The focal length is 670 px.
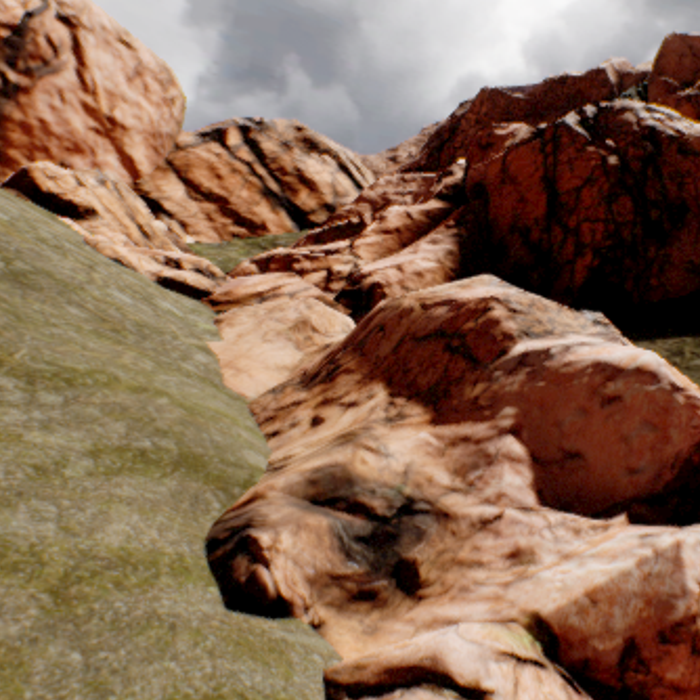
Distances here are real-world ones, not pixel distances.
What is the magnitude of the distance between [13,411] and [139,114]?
4497cm

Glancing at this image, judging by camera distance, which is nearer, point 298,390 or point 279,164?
point 298,390

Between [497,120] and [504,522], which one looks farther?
[497,120]

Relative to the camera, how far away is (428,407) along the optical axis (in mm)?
15508

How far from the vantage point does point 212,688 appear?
8613 millimetres

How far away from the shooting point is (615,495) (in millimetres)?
11855

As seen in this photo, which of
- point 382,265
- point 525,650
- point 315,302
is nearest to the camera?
point 525,650

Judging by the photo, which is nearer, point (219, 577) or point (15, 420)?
point (219, 577)

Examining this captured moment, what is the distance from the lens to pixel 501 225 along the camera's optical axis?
36107mm

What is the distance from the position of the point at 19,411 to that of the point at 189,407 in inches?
141

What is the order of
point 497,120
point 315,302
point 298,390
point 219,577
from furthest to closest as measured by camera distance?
point 497,120
point 315,302
point 298,390
point 219,577

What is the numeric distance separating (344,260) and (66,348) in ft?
70.5

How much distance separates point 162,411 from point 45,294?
6.21m

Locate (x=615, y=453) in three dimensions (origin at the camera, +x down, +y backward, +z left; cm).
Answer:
(198, -1230, -513)

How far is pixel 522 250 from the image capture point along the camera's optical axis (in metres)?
34.9

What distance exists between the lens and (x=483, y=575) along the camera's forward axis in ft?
36.7

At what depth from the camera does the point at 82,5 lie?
49.1 m

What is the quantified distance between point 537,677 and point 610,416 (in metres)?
5.54

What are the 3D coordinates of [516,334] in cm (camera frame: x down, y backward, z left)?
(-40, -1567, -409)

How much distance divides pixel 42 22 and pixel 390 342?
40.7 meters

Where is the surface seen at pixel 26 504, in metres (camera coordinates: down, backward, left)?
(2.21, -11.13, 4.60)

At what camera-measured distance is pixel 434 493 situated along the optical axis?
1308 centimetres

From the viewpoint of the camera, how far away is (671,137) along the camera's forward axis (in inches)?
1306
